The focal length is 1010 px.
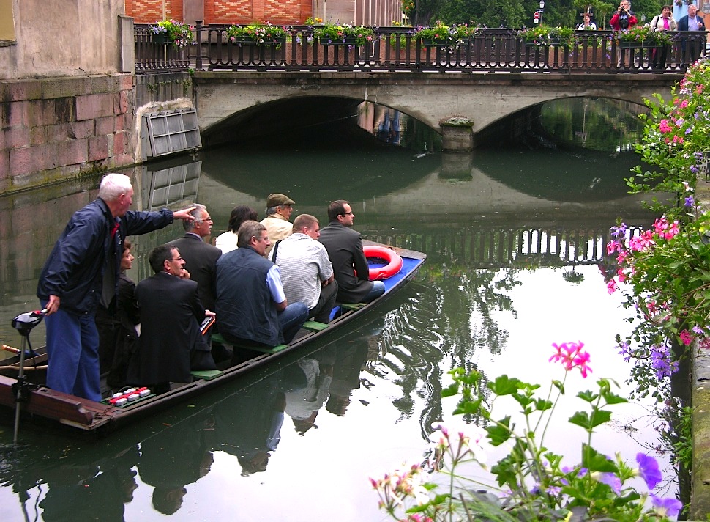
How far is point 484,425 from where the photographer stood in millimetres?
5719

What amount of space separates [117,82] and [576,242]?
8.55 metres

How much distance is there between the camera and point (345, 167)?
1900 centimetres

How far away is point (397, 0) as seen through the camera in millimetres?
41375

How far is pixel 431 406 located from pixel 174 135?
13675 mm

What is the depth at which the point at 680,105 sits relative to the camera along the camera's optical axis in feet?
32.6

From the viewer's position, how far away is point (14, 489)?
5230 mm

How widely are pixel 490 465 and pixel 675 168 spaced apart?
4784 millimetres

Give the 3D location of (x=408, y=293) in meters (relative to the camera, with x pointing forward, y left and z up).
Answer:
(9.59, -0.51, -0.31)

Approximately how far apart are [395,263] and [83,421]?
4.46 m

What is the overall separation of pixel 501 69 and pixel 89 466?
16.0 metres

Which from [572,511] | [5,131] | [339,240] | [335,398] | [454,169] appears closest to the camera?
[572,511]

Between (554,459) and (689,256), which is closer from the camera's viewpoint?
(554,459)

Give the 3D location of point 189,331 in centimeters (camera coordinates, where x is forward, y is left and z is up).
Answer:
(621, 102, -43)

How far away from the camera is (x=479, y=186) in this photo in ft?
54.6

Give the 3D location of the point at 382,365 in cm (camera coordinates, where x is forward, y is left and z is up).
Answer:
(750, -20, -77)

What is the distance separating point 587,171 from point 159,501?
48.4 ft

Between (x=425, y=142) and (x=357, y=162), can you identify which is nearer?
(x=357, y=162)

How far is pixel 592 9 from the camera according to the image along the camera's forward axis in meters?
44.9

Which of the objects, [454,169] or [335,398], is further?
[454,169]

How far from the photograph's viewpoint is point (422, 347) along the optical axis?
7.92m

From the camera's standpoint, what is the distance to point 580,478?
290cm

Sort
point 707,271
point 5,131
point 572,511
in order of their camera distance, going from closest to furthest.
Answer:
1. point 572,511
2. point 707,271
3. point 5,131
